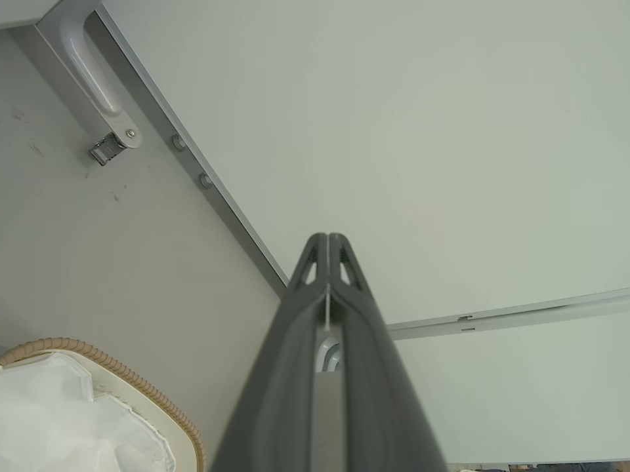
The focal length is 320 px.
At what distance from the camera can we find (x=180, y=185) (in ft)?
2.239

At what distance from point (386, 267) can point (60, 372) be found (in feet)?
2.021

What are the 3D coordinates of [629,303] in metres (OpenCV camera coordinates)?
(0.721, 0.156, 0.699)

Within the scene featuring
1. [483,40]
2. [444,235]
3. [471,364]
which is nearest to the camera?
[483,40]

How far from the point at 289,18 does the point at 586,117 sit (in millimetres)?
485

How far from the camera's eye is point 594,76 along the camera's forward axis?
0.436m

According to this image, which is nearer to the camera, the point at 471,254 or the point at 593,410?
the point at 471,254

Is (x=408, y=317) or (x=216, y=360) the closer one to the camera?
(x=216, y=360)

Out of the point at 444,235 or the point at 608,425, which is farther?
the point at 608,425

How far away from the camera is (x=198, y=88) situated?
1.838 ft

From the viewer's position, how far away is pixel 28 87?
0.447 m

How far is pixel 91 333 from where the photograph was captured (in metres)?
0.462

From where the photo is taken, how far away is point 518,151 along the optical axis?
1.734 feet

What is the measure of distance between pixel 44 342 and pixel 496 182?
675mm

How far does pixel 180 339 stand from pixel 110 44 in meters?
0.577

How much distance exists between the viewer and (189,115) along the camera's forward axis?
0.596 m

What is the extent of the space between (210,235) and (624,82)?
788 mm

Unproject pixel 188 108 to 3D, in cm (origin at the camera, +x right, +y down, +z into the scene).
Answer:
(-23.6, -23.9, 58.8)

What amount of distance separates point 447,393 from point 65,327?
3.565ft

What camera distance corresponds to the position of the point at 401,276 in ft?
2.534

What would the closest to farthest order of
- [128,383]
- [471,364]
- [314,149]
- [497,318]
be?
1. [128,383]
2. [314,149]
3. [497,318]
4. [471,364]

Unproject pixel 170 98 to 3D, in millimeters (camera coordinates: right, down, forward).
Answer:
(-266, -255, 580)

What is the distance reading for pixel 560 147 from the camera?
1.680 feet
